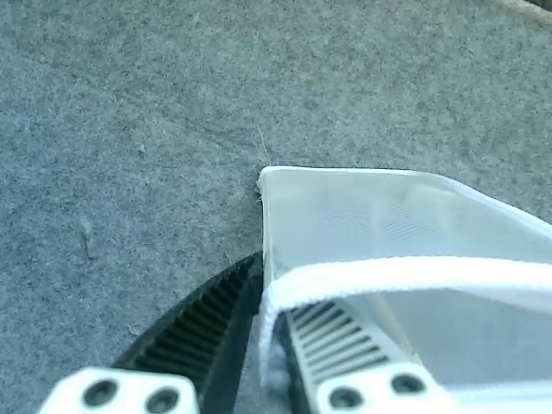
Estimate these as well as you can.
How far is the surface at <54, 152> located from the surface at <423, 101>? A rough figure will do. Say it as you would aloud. twenty-eight centimetres
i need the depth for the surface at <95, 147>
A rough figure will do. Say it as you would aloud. twenty-nine centimetres
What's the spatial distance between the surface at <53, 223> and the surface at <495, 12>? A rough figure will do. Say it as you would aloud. thirty-seven centimetres
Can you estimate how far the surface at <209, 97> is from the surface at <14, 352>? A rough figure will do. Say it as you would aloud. twenty-three centimetres
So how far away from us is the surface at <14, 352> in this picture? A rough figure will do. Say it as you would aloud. twenty-seven centimetres
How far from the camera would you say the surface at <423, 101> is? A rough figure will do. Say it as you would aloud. thirty centimetres
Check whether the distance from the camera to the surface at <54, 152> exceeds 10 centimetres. yes
